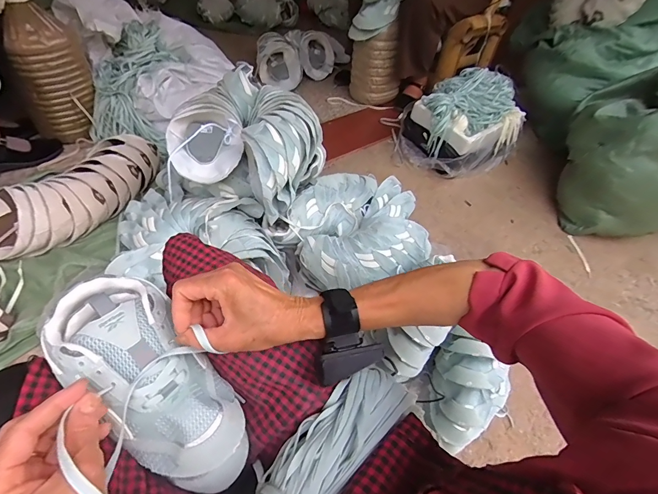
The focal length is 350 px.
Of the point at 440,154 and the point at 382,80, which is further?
the point at 382,80

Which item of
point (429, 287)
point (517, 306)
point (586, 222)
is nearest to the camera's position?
point (517, 306)

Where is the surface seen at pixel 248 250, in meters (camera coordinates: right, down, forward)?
(-0.184, 0.007, 0.796)

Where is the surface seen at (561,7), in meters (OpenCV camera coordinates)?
(0.775, -0.797, 1.157)

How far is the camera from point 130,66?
111.7 centimetres

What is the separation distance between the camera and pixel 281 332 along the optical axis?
0.33 meters

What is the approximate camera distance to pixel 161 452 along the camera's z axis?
12.42 inches

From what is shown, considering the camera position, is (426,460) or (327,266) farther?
(327,266)

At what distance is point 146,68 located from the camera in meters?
1.10

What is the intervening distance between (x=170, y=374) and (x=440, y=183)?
1080 millimetres

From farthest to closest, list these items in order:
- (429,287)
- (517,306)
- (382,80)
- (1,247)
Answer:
(382,80)
(1,247)
(429,287)
(517,306)

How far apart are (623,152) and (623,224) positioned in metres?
0.25

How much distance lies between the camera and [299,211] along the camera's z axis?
86.3 centimetres

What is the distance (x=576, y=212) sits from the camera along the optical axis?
3.685ft

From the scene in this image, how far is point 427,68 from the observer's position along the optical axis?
136.9 cm

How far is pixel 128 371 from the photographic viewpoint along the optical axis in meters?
0.31

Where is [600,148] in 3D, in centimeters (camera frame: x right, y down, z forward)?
(80.8, -29.3, 103.6)

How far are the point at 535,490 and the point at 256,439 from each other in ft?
0.84

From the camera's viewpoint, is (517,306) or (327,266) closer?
(517,306)

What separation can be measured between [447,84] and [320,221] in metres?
0.75

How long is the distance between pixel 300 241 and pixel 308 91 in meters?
0.92

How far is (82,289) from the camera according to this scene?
344 millimetres

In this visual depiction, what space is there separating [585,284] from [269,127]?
1.00 meters
